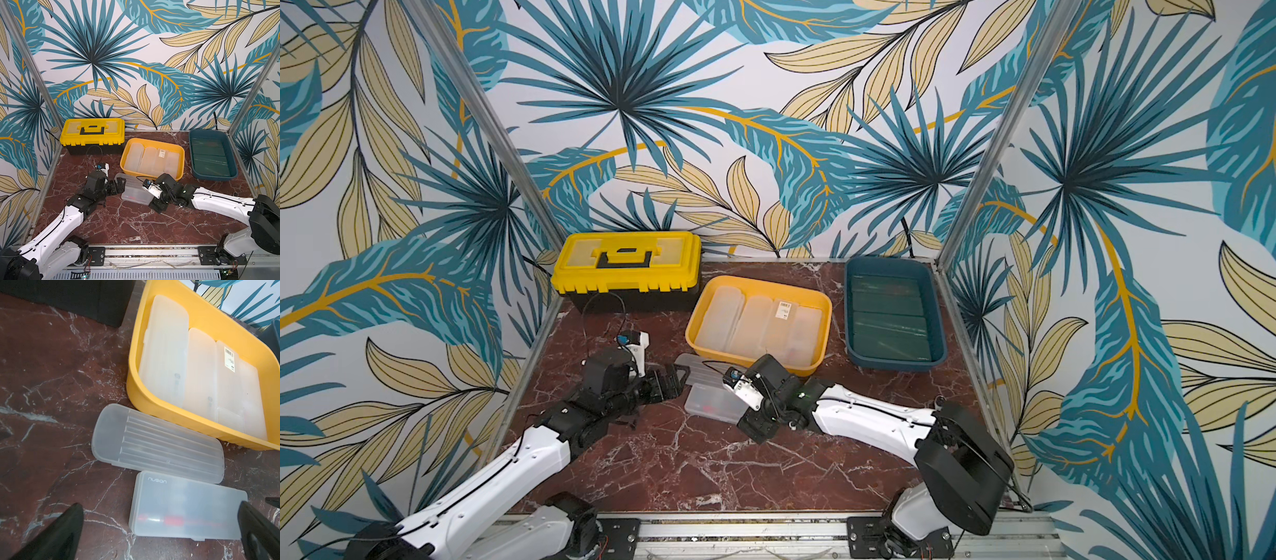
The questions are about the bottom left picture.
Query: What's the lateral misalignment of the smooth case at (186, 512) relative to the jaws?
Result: 4 centimeters to the right
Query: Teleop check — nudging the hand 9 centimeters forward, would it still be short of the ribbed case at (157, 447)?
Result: yes
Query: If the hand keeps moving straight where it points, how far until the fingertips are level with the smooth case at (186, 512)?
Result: approx. 8 centimeters
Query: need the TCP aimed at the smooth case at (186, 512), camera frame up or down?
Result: down
